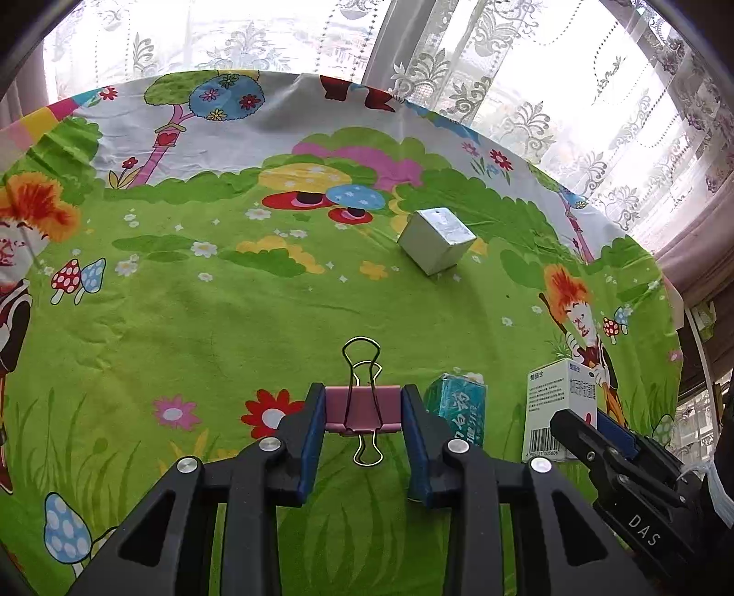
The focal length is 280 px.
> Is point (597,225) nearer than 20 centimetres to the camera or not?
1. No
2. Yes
1
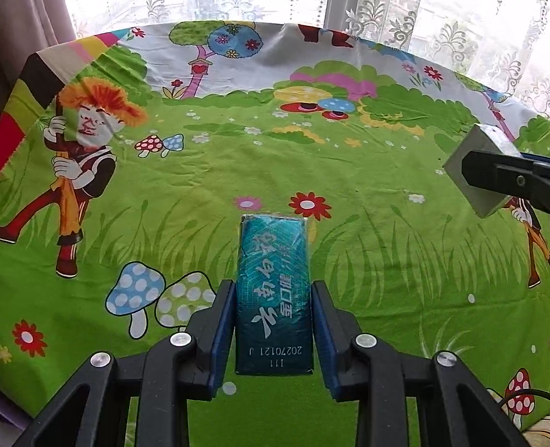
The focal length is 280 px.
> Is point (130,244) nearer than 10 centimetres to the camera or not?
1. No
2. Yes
1
